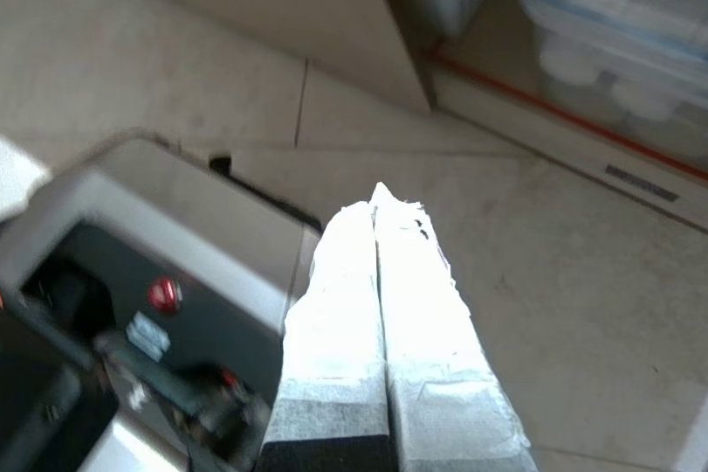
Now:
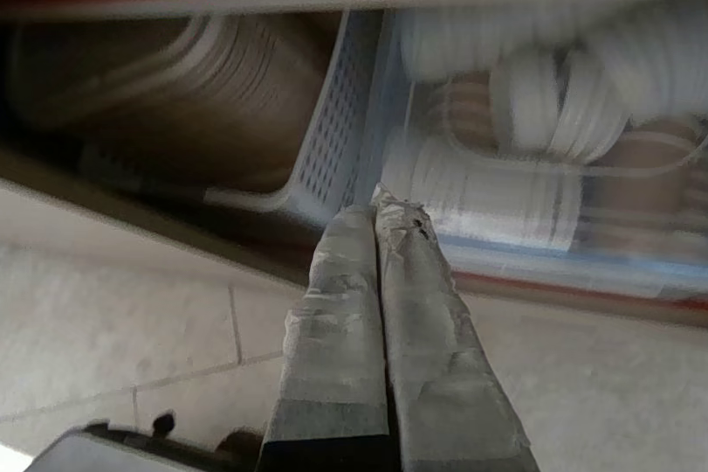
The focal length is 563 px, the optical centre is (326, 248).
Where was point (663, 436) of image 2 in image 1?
[685, 324]
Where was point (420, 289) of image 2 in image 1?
on the gripper
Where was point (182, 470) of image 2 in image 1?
[243, 194]
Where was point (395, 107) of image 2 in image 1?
out of view
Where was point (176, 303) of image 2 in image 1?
[245, 69]
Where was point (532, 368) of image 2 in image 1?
[585, 229]
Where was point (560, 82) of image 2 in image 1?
out of view
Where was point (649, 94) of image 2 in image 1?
out of view
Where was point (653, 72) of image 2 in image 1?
out of view
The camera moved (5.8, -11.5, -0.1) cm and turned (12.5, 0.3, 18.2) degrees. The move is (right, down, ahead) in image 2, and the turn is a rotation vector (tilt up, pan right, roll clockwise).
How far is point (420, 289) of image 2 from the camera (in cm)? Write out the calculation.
Match in image 1: it moves with the camera, so can't triangulate
Depth by eye ≈ 9.6 cm
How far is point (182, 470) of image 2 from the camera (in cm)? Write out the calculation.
Match in image 1: (243, 194)
Lens distortion: small
With the camera's turn undone = (243, 194) rotated by (-12.5, -0.3, -18.2) degrees = (246, 345)
Disparity in y = 345 − 470 = -125 px
Pixels from centre = 345 − 248 = 97 px
Depth = (focal length × move down − pixels from centre × move ahead) ÷ disparity = (563 × (-11.5) − 97 × (-0.1)) ÷ (-125) = (-6474.5 − (-9.7)) ÷ (-125) = -6464.8 ÷ (-125) = 51.7 cm
